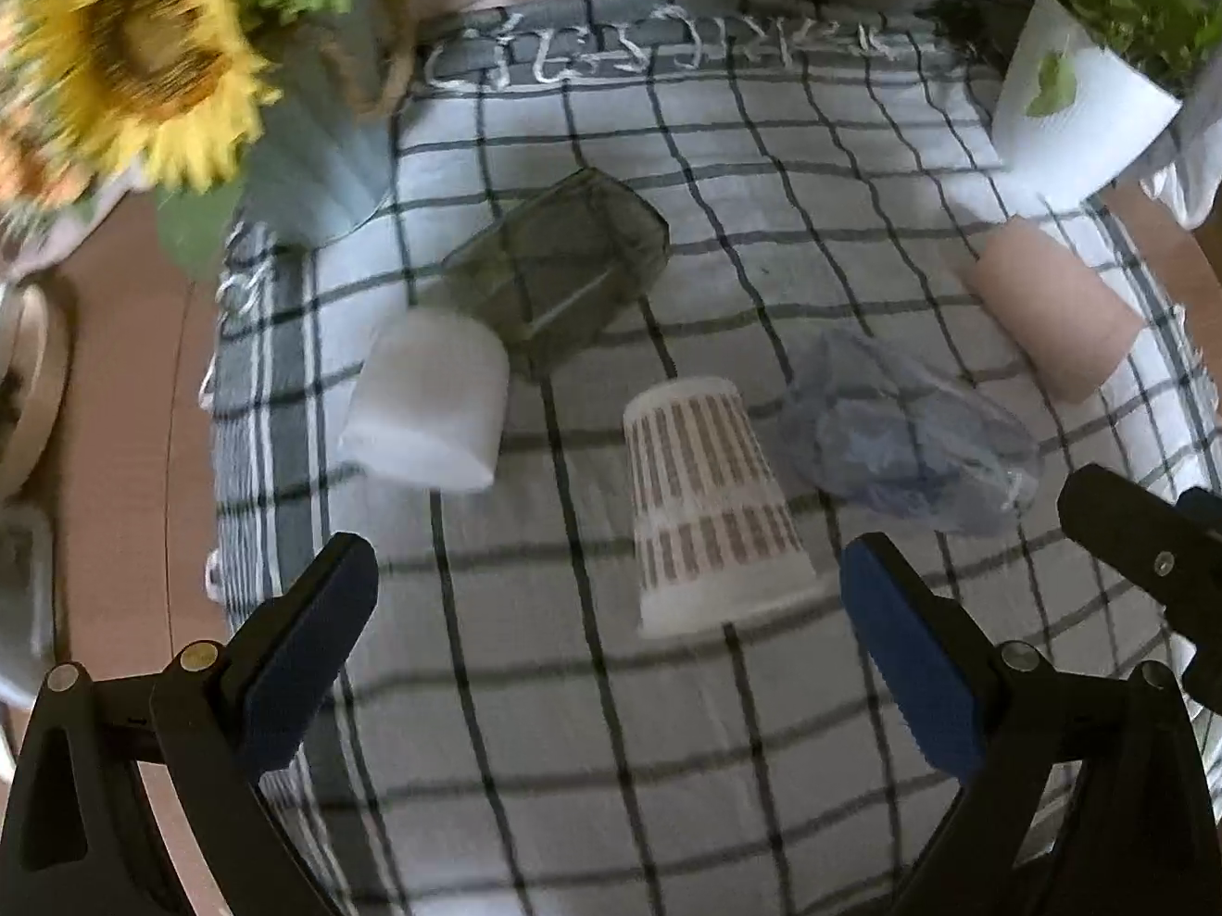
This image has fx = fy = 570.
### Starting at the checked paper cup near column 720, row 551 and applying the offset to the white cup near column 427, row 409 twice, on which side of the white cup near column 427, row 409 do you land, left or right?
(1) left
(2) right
1

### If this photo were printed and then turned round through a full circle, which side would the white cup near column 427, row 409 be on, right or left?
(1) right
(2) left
2

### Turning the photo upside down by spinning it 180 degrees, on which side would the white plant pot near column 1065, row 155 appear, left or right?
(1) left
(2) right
1

